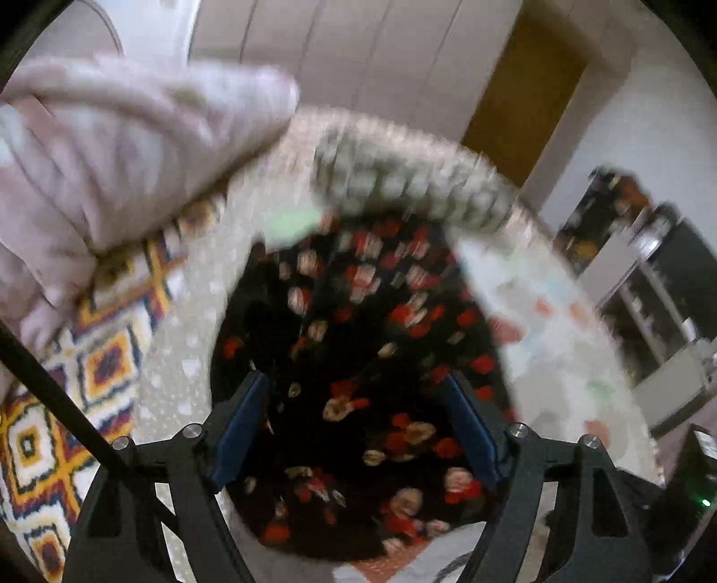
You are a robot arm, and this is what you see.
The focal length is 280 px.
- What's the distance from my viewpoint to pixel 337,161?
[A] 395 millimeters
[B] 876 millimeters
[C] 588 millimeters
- A
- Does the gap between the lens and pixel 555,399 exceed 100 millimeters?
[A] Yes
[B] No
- A
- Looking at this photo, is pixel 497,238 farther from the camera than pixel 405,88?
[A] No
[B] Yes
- A
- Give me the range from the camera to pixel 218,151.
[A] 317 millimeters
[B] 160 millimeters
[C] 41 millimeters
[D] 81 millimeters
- A
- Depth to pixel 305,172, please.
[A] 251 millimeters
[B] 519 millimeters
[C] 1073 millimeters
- B
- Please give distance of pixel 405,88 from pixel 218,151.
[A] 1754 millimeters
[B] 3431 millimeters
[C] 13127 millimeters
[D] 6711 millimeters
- A
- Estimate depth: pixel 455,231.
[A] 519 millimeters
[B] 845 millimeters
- A
